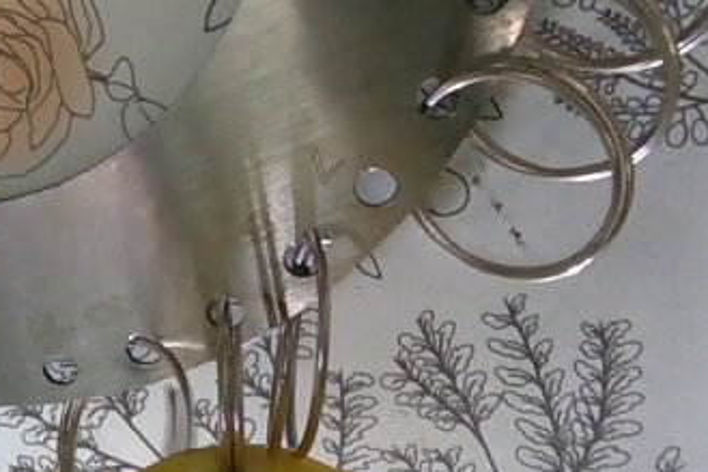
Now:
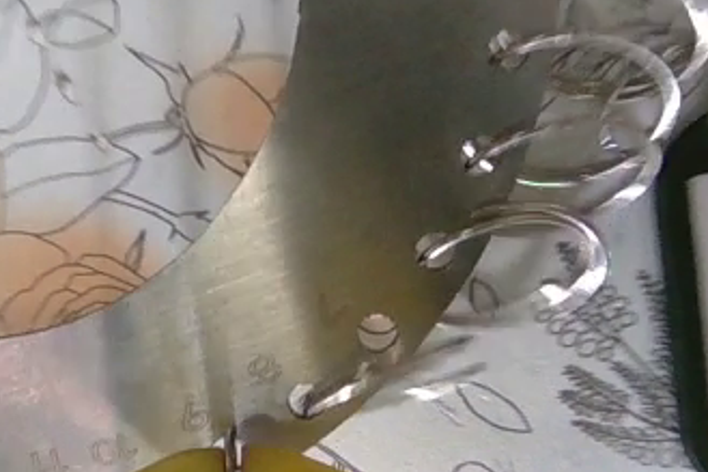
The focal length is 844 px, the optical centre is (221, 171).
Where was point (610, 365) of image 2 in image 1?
[596, 14]
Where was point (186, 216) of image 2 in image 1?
out of view
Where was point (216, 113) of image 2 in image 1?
out of view
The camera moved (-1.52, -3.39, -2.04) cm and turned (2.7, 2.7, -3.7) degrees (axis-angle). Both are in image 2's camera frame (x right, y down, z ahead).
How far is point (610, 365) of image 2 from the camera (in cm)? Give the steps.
In image 1: (596, 14)
Lens distortion: small
Corrected for the turn = (596, 14) rotated by (-2.7, -2.7, 3.7) degrees = (555, 80)
Parallax in y = 80 - 365 = -285 px
Pixels from centre = 80 - 171 = -91 px
Depth = (focal length · move down - pixels from centre · move ahead) / parallax = (844 · (-3.39) - (-91) · (-2.04)) / (-285) = (-2861.16 - 185.64) / (-285) = -3046.8 / (-285) = 10.7 cm
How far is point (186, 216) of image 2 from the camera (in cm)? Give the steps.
In image 1: out of view, so can't triangulate
Depth ≈ 11.1 cm
